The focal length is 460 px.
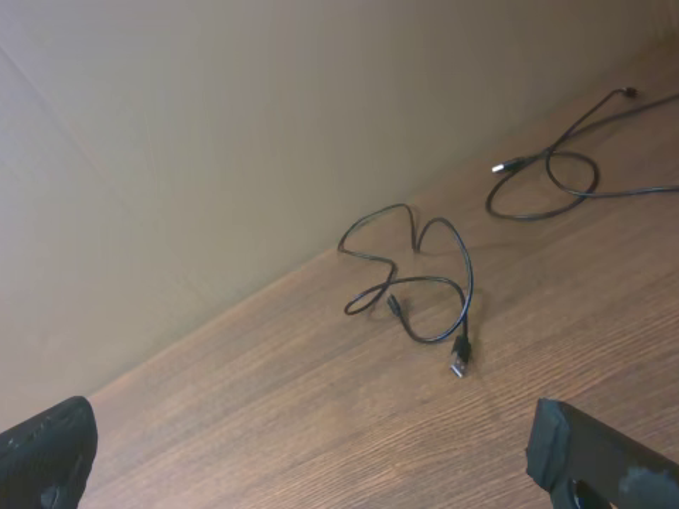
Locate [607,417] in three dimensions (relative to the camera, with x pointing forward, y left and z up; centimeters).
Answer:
(24.9, -14.3, -8.7)

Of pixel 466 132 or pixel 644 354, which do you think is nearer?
pixel 644 354

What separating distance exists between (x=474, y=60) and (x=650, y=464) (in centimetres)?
57.6

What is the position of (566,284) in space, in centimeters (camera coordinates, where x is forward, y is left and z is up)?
(34.1, -16.5, -2.2)

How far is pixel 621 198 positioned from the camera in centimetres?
38.2

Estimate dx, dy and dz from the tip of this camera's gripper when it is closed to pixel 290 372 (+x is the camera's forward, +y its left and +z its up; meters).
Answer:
(0.351, 0.044, -0.081)

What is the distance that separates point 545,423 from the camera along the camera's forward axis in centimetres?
9.3

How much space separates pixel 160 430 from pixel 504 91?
574mm

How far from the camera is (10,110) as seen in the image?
1.747ft

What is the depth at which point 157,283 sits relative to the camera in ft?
2.100

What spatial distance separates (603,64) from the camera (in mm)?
579

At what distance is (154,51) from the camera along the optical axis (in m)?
0.524

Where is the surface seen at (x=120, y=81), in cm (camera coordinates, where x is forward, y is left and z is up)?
(53.3, 26.1, 20.7)

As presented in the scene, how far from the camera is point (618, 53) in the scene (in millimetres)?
575

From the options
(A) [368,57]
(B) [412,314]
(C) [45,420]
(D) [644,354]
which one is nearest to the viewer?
(C) [45,420]

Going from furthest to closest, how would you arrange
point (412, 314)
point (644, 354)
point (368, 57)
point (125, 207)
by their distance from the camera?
point (125, 207), point (368, 57), point (412, 314), point (644, 354)

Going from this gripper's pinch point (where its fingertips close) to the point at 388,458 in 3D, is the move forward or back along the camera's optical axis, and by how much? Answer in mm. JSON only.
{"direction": "forward", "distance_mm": 210}

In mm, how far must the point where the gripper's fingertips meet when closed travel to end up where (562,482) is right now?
47

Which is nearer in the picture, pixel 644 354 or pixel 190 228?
pixel 644 354

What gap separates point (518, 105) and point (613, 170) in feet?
0.686

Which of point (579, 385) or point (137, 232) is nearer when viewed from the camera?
point (579, 385)

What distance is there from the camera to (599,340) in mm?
290

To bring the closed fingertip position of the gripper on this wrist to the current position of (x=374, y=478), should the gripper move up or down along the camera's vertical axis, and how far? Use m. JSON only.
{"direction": "down", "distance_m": 0.111}

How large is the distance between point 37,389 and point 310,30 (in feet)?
2.170

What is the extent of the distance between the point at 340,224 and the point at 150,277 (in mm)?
278

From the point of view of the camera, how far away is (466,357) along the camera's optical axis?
1.109 ft

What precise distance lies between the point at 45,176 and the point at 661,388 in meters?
0.653
